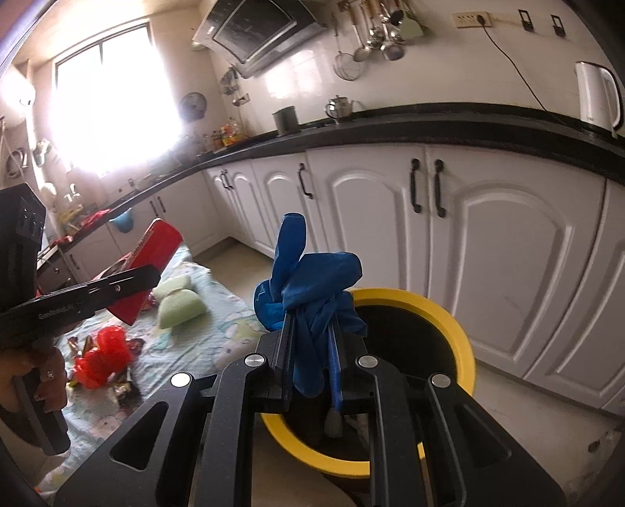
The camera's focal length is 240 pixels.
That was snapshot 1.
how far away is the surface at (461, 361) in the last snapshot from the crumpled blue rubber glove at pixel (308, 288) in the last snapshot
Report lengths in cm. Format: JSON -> {"estimate_cm": 24.3}
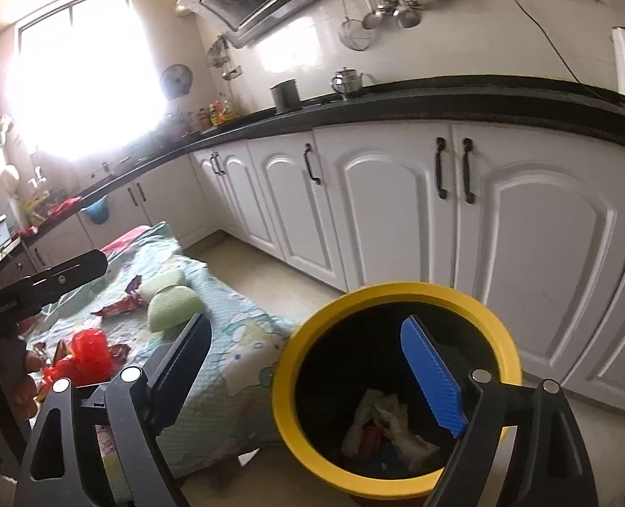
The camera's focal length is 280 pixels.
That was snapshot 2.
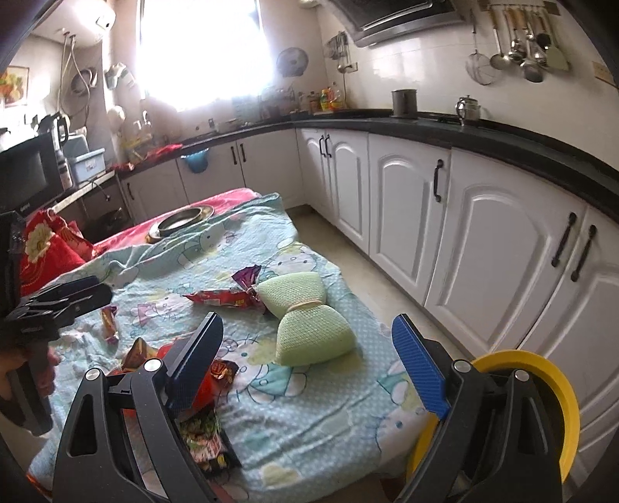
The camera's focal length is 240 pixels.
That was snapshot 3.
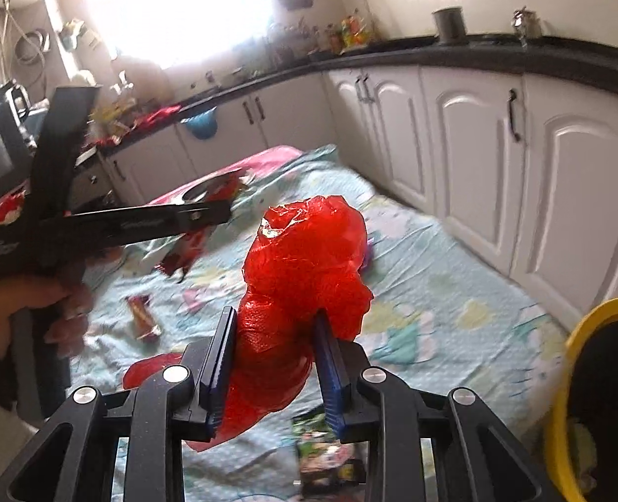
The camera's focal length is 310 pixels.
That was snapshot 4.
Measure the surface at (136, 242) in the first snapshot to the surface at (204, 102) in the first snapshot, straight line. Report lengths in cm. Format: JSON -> {"estimate_cm": 148.1}
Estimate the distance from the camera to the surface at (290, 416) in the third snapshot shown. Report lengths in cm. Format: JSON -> {"estimate_cm": 18.3}
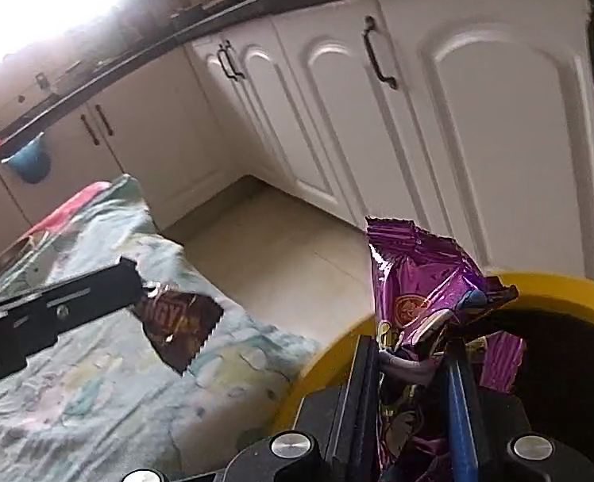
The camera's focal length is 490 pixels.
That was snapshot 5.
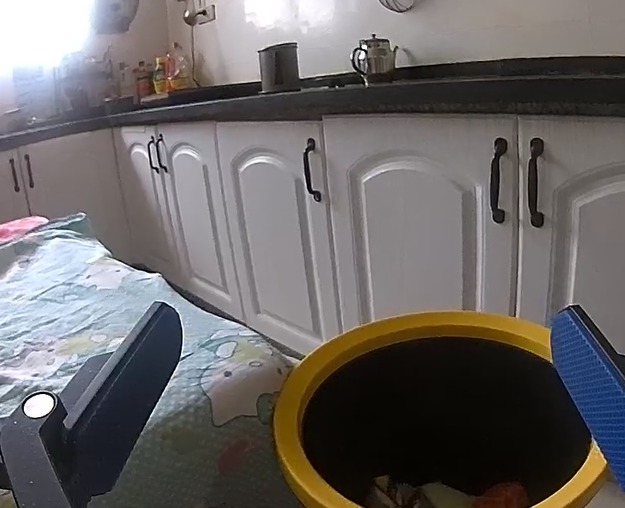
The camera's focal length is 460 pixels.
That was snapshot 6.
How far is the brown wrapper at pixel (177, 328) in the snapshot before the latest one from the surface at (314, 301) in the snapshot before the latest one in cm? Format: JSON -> {"estimate_cm": 112.2}
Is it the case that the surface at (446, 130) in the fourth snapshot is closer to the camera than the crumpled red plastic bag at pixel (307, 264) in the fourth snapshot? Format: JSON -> {"estimate": false}
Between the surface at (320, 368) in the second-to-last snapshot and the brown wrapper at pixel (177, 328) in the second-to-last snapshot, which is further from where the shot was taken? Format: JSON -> {"estimate": "surface at (320, 368) in the second-to-last snapshot"}
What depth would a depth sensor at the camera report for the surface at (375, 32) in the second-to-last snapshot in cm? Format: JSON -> {"estimate_cm": 72.1}
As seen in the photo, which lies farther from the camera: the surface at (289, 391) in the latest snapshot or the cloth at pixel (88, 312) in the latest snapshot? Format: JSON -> {"estimate": "cloth at pixel (88, 312) in the latest snapshot"}
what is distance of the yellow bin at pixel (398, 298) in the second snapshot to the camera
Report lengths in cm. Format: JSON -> {"estimate_cm": 35.8}
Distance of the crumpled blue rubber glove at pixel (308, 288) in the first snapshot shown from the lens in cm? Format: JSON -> {"estimate_cm": 11.4}
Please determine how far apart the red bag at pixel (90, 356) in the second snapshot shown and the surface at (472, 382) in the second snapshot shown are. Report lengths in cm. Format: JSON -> {"estimate_cm": 38.6}
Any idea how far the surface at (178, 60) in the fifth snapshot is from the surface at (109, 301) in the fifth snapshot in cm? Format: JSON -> {"estimate_cm": 172.8}
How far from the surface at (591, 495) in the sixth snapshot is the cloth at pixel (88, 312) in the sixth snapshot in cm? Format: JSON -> {"estimate_cm": 46.9}
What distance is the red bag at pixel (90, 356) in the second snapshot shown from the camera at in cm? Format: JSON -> {"estimate_cm": 24.4}
